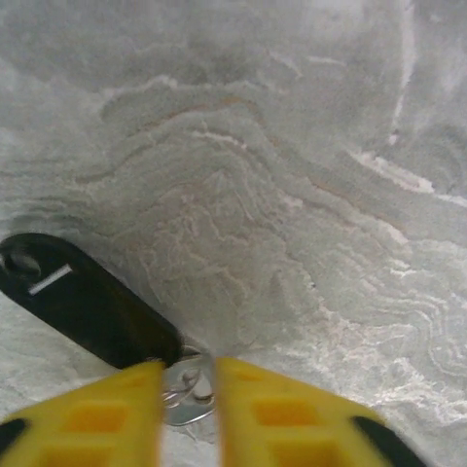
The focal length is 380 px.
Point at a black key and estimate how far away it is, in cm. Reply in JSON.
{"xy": [39, 269], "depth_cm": 7.9}
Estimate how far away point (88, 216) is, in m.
0.079
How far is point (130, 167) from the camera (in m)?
0.076
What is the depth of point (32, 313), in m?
0.083
